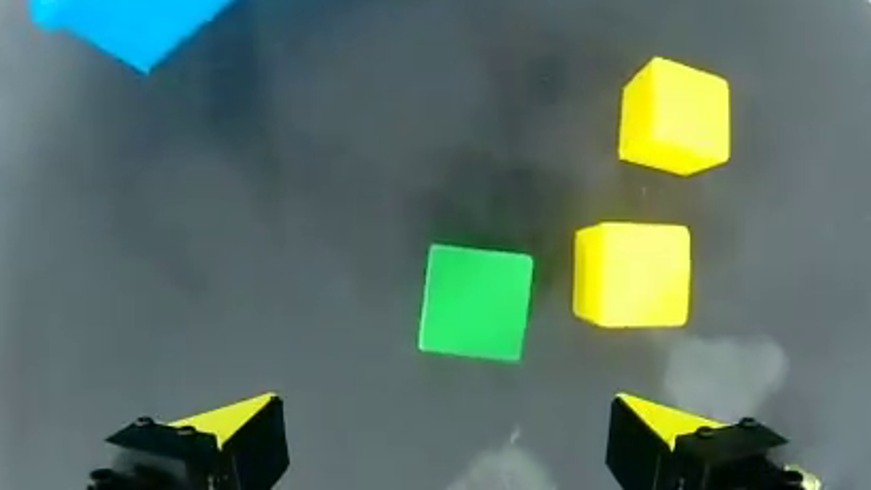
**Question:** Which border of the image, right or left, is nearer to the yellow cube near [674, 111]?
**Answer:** right

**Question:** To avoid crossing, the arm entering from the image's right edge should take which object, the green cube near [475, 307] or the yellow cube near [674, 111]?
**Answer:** the yellow cube

